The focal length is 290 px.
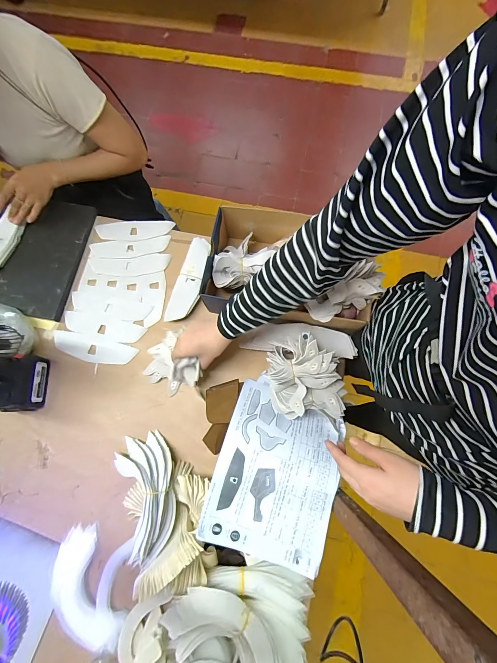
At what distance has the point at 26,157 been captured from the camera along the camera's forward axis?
0.69 meters

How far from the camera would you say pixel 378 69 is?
1776 millimetres

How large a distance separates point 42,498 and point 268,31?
2.67 metres

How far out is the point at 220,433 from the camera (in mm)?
599

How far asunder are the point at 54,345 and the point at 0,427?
196 mm

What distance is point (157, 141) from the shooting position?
1714 mm

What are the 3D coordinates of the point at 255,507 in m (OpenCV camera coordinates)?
(0.012, 0.308, 0.514)

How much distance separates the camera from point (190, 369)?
1.909 ft

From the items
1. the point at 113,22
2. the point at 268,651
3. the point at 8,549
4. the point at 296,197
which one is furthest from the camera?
the point at 113,22

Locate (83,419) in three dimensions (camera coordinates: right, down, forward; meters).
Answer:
(-0.349, 0.187, 0.618)

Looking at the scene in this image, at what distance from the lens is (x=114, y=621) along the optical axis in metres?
0.51

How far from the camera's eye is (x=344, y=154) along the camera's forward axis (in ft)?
5.48

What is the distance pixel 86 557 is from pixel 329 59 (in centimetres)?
253.0

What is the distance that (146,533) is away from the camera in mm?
498

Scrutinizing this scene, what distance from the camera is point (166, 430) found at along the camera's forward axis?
61.7cm

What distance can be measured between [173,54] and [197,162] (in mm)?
897

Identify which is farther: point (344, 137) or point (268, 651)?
point (344, 137)

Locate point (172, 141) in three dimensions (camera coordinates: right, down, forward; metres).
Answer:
(-0.449, -1.121, 1.730)

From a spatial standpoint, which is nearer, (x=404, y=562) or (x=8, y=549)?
(x=404, y=562)

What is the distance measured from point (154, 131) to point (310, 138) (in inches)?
35.11

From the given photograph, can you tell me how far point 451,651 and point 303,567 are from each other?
32.9 centimetres

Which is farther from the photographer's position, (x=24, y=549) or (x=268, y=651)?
(x=24, y=549)

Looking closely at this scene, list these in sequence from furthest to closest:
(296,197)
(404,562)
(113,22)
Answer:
(113,22)
(296,197)
(404,562)
